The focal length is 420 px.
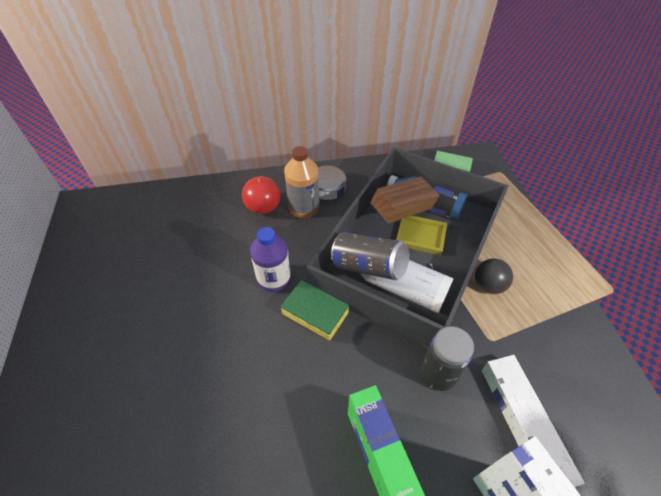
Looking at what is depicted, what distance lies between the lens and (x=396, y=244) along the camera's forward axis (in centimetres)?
67.8

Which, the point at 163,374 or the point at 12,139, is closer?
the point at 163,374

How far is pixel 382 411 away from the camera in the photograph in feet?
1.896

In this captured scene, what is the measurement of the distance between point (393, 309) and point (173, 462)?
40.6 cm

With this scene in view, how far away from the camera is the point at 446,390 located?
26.91 inches

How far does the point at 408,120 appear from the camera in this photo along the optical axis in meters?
1.219

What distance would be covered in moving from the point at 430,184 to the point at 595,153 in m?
1.641

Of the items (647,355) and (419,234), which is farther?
(647,355)

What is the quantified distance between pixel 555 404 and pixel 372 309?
0.325 metres

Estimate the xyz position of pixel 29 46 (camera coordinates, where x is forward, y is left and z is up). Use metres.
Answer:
(0.899, 0.644, 0.430)

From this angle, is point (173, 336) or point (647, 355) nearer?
point (173, 336)

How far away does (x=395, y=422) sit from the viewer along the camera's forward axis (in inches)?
25.73

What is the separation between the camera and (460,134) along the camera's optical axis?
85.08 inches

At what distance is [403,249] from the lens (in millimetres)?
692

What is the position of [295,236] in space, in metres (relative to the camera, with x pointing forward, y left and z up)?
(0.886, 0.074, 0.025)

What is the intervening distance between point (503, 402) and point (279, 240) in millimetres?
447

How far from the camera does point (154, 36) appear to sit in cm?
92.7
